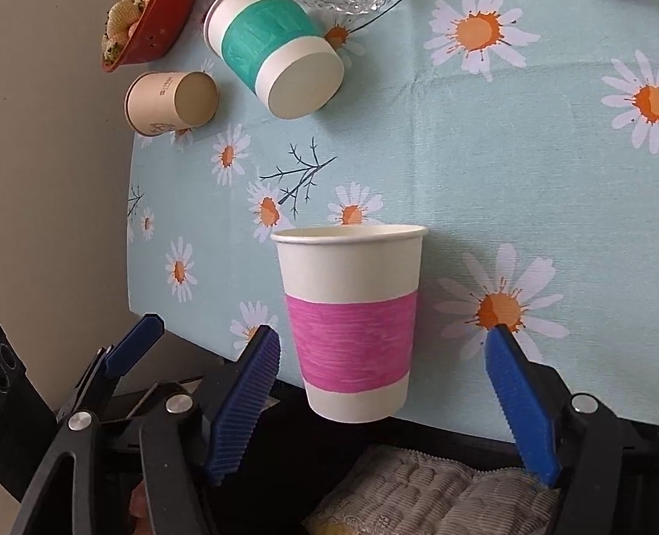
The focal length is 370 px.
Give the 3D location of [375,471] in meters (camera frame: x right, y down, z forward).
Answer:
(0.055, 0.287, 0.457)

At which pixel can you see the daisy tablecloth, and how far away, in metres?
(594, 131), 0.130 metres

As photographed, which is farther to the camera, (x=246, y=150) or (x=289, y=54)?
(x=246, y=150)

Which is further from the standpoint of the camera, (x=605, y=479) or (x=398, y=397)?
(x=398, y=397)

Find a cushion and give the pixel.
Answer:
(444, 519)

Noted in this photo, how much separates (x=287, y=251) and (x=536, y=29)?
0.172m

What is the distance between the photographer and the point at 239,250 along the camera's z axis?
0.958 feet

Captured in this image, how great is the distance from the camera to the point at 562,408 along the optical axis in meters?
0.071

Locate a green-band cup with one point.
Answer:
(277, 47)

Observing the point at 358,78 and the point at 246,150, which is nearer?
the point at 358,78

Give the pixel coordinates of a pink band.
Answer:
(351, 322)

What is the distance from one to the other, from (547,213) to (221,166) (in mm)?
260

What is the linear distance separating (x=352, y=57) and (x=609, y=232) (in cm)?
18.9

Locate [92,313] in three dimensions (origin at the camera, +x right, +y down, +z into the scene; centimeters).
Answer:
(-49.8, 10.3, 64.8)

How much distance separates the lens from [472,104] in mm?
169

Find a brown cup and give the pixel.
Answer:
[169,102]

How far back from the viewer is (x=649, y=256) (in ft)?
0.388

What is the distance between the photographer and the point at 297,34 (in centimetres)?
18.2

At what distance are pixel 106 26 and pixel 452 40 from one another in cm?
41.8

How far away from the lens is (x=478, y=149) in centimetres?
16.9

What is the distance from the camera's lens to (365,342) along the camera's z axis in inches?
6.07

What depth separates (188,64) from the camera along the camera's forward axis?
353 millimetres
